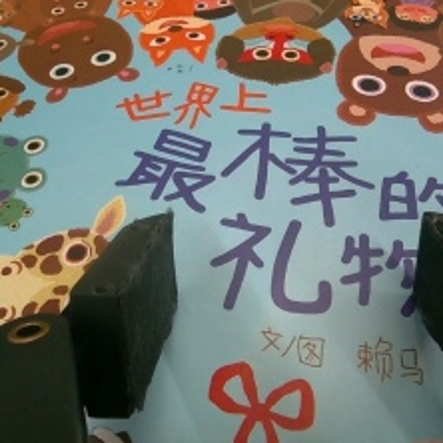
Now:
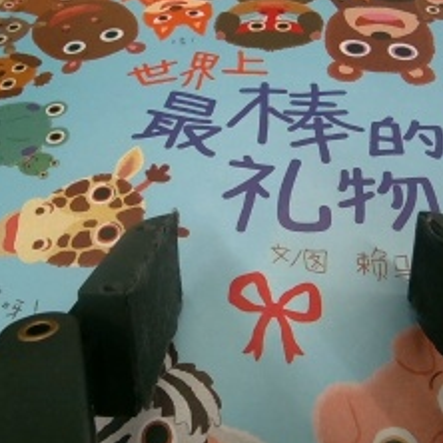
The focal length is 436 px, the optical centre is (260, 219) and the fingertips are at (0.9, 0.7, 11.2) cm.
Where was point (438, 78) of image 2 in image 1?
out of view
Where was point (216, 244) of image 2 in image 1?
[200, 324]
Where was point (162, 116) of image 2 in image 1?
[150, 160]
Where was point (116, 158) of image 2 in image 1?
[96, 209]
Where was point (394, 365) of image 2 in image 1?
out of view
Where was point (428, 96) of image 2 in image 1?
out of view
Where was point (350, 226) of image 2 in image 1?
[352, 308]
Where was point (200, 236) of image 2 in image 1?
[182, 313]
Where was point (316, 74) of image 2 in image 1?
[324, 115]
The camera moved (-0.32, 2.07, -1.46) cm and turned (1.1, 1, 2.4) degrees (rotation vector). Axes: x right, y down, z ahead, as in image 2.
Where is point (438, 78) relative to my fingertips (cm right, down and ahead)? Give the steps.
Match in image 1: out of view, so can't triangulate
Depth by eye ≈ 15.7 cm
Right of the camera = (x - centre x) · depth / focal length = (438 - 260) · 15.7 / 436 = 6.4 cm
Down from the camera = (y - centre y) · depth / focal length = (78 - 219) · 15.7 / 436 = -5.1 cm
From the fingertips = (right, down, depth) - fingertips = (6.4, -5.1, 15.7) - (0.9, 0.7, 11.2) = (5.5, -5.8, 4.5) cm
Between the fingers? no
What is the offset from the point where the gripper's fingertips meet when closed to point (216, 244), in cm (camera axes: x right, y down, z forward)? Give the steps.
Match in image 1: (200, 324)
Lens distortion: small
With the camera's turn undone = (200, 324) rotated by (-1.1, -1, -2.4) degrees = (197, 336)
Disparity in y = 336 - 244 = 92 px
Pixels from centre = 336 - 219 = 117 px
Depth = (focal length · move down - pixels from centre · move ahead) / disparity = (436 · 2.07 - 117 · (-1.46)) / 92 = (902.52 - (-170.82)) / 92 = 1073.34 / 92 = 11.7 cm
Right of the camera = (x - centre x) · depth / focal length = (216 - 260) · 11.7 / 436 = -1.2 cm
Down from the camera = (y - centre y) · depth / focal length = (244 - 219) · 11.7 / 436 = 0.7 cm
From the fingertips = (right, down, depth) - fingertips = (-1.2, 0.7, 11.7) - (0.9, 0.7, 11.2) = (-2.1, 0.0, 0.5) cm
Between the fingers? maybe
